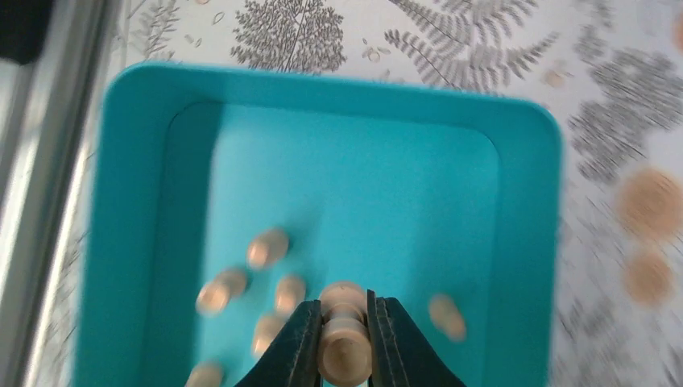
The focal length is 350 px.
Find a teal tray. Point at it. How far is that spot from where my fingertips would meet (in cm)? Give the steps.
Where the fingertips would meet: at (349, 319), depth ≈ 9.5 cm
Teal tray: at (322, 81), depth ≈ 13.5 cm
Ahead = object depth - fingertip depth = 13.5 - 9.5 = 4.0 cm
Right of the fingertips ≈ -1.0 cm
Down from the fingertips ≈ -7.9 cm
Straight-line distance = √(ahead² + right² + down²) = √(4.0² + (-1.0)² + (-7.9)²) = 8.9 cm
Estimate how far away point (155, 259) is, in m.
0.184
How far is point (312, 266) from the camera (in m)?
0.187
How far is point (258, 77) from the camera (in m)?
0.137
